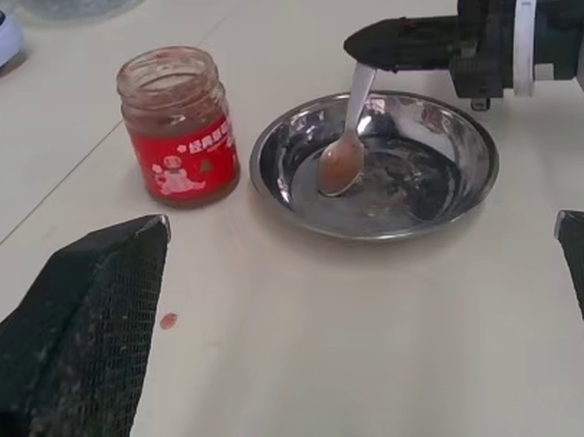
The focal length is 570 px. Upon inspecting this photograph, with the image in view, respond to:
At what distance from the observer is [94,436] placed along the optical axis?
0.07 metres

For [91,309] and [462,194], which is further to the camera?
[462,194]

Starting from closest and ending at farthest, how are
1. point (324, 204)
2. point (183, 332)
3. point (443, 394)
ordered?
point (443, 394)
point (183, 332)
point (324, 204)

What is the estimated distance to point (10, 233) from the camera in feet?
1.12

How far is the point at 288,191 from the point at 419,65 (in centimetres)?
10.9

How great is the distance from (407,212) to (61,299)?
0.26m

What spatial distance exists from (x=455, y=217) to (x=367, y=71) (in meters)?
0.12

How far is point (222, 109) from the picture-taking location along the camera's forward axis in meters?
0.31

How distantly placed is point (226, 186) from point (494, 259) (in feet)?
0.51

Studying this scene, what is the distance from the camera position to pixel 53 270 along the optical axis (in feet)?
0.25

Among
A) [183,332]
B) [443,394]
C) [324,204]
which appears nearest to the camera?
[443,394]

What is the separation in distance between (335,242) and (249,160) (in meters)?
0.09

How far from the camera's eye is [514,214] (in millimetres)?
309

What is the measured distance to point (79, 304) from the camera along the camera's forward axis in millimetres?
68

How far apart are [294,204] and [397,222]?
5.9 centimetres

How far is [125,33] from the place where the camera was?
552 mm

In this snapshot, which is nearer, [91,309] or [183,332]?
[91,309]

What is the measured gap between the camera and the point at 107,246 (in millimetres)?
80

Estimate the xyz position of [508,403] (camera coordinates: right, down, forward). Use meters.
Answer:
(0.087, 0.075, 0.228)

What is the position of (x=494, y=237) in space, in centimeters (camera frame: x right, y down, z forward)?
(10.7, 1.0, 29.8)

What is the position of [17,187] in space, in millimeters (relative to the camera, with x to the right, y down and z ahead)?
(-177, -20, 372)

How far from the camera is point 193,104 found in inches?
11.62

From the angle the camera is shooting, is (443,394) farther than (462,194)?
No
